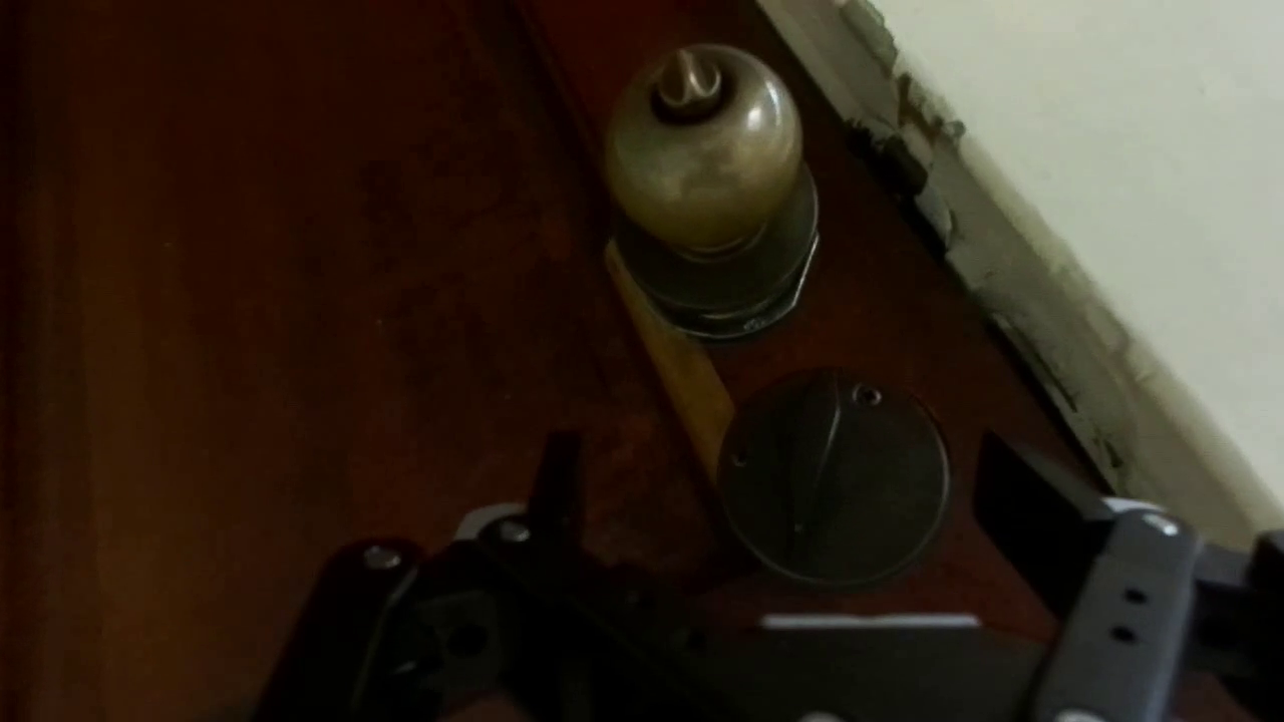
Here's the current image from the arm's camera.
Query: the depth at the round brass knob located at (706, 128)? (in centimetres)
Result: I'd say 18.3 centimeters.
Query: The round brass knob located at (706, 128): how wide? (in centimetres)
Result: It measures about 5.1 centimeters.
